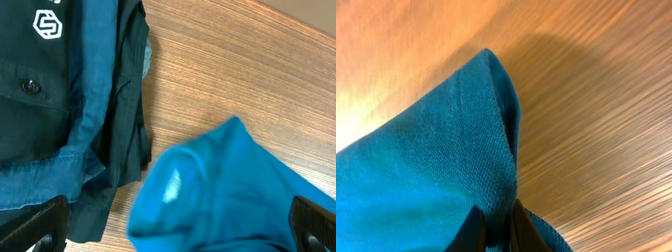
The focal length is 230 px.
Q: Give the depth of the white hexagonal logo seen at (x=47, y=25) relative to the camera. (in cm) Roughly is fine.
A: 19 centimetres
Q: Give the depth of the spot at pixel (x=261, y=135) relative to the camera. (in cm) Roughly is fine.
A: 33 centimetres
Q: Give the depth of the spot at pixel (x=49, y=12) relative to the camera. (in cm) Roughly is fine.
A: 20 centimetres
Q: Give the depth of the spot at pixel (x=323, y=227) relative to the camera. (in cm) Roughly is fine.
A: 7 centimetres
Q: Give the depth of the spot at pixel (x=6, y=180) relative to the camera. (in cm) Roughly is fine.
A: 19 centimetres
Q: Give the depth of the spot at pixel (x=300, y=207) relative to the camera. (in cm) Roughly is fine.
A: 8 centimetres
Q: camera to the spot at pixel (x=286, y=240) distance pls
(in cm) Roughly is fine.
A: 31 centimetres
